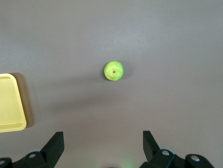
Seen from the camera, the apple at (113, 71) lies at a depth of 53.2 cm.
The depth of the tray at (9, 105) is 61.8 cm.
Looking through the camera, the spot at (151, 130) is about 65.8 cm away.
